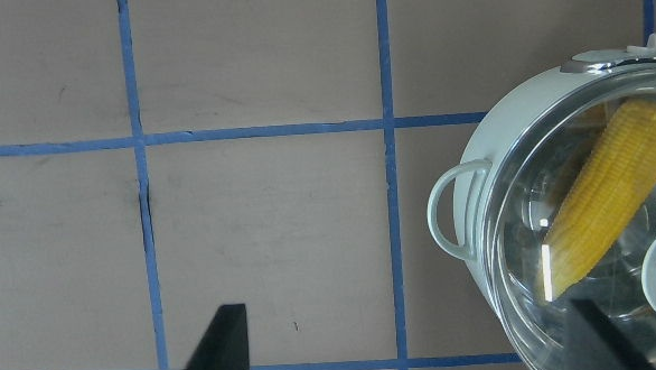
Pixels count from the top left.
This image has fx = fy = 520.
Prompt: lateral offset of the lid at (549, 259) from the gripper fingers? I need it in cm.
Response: right by 14

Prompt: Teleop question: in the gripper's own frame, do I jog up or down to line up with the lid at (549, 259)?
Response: down

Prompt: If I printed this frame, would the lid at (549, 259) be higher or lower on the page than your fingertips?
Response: higher

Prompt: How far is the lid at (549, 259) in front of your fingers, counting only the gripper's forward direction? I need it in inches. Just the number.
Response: 10

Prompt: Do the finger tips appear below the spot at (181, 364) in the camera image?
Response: no

